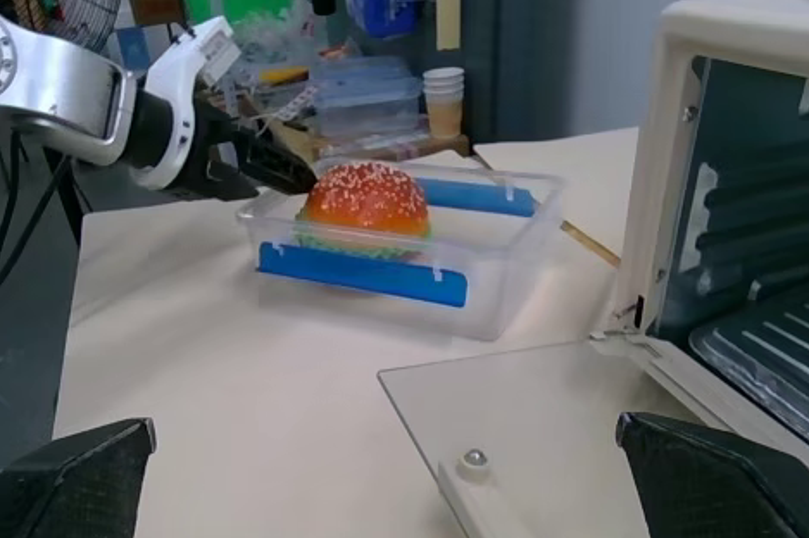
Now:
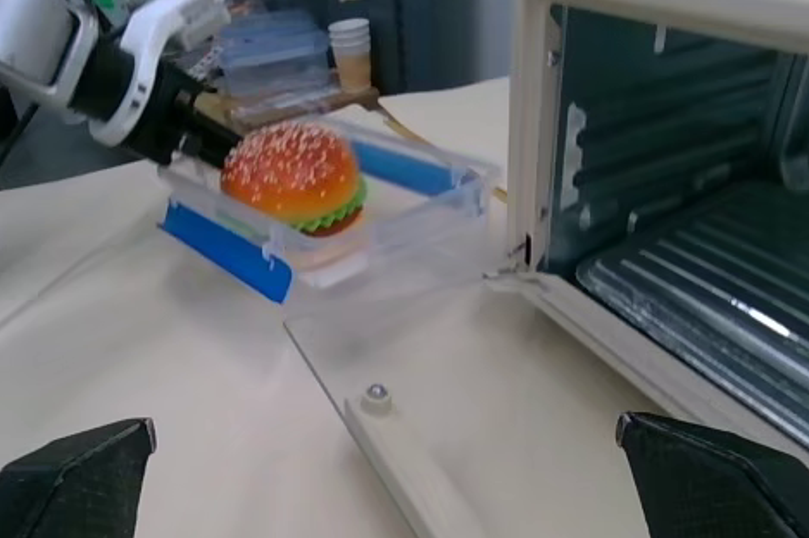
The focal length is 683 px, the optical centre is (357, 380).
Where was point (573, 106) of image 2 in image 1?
[705, 164]
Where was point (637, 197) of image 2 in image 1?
[763, 265]
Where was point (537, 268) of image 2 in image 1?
[647, 331]
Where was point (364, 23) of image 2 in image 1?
[459, 72]
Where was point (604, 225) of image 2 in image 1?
[724, 291]
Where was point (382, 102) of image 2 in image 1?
[477, 149]
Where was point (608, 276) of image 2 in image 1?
[726, 347]
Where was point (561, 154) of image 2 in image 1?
[686, 214]
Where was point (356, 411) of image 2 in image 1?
[451, 475]
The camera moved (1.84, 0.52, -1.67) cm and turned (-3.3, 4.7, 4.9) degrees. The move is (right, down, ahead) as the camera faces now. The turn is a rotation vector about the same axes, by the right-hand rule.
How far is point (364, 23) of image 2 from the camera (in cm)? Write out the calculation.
Match in image 1: (459, 72)
Lens distortion: small
With the camera's turn undone = (459, 72) rotated by (3.3, -4.7, -4.9) degrees = (376, 20)
Disparity in x = 376 - 364 = 12 px
Pixels from centre = 376 - 357 = 19 px
Depth = (focal length × move right - pixels from centre × move ahead) / disparity = (683 × 1.84 - 19 × (-1.67)) / 12 = (1256.72 - (-31.73)) / 12 = 1288.45 / 12 = 107.4 cm
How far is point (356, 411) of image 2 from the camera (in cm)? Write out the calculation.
Match in image 1: (451, 475)
Lens distortion: small
With the camera's turn undone = (451, 475) rotated by (3.3, -4.7, -4.9) degrees = (400, 429)
Disparity in x = 400 - 356 = 44 px
Pixels from centre = 400 - 357 = 43 px
Depth = (focal length × move right - pixels from centre × move ahead) / disparity = (683 × 1.84 - 43 × (-1.67)) / 44 = (1256.72 - (-71.81)) / 44 = 1328.53 / 44 = 30.2 cm
